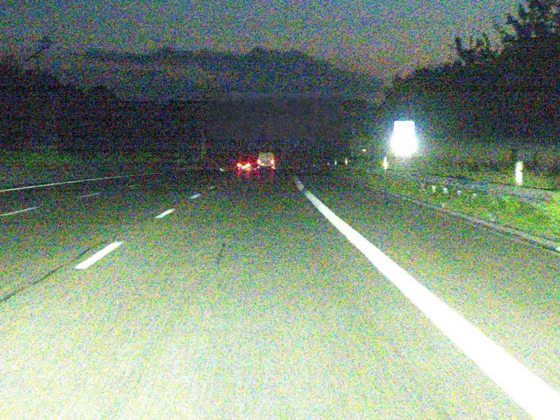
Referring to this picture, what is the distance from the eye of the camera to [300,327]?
15.7 meters

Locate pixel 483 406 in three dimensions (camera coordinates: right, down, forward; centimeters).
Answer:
(120, 115, 1105)

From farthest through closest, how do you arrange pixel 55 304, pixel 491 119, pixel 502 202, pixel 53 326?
1. pixel 491 119
2. pixel 502 202
3. pixel 55 304
4. pixel 53 326

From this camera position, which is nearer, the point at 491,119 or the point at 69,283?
the point at 69,283

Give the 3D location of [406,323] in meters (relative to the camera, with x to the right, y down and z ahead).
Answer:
(1.11, 0.98, 16.27)

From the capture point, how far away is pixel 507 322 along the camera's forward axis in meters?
16.5

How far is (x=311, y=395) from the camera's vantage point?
11582mm

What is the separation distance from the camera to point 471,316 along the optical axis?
17.0 m

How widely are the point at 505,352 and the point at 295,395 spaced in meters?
3.11

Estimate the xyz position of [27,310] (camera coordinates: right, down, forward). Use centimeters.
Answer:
(-227, 90, 1675)

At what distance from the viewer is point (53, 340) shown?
14390 mm

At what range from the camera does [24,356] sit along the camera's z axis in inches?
523

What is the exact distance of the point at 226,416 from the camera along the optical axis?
34.5 feet

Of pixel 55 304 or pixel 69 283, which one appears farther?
pixel 69 283

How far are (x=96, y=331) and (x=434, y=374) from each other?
11.6ft

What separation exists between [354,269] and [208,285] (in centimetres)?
342

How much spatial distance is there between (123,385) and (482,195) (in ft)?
120

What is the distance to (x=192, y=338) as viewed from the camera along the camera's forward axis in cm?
1476

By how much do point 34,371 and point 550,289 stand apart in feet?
30.2

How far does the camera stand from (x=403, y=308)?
17.7 meters

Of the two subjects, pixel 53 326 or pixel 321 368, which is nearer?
pixel 321 368

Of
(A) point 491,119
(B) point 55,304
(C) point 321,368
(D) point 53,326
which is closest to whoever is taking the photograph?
(C) point 321,368

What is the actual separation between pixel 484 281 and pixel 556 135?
31.9 m
